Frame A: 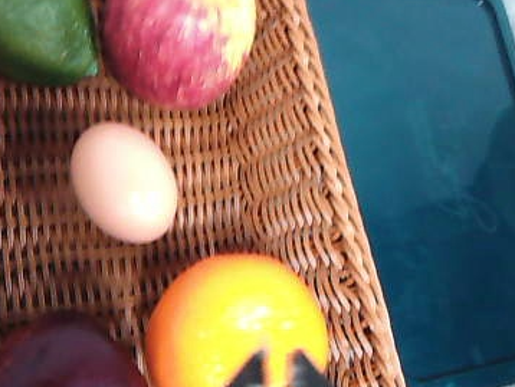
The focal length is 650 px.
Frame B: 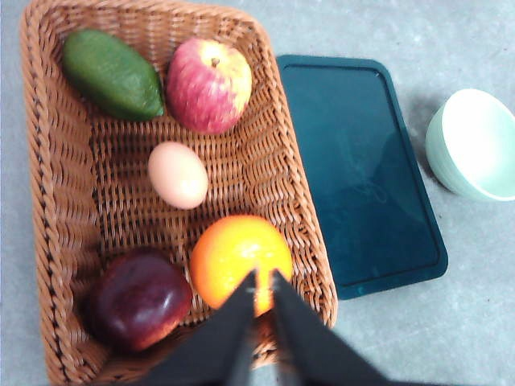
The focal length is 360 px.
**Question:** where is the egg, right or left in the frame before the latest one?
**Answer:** Left.

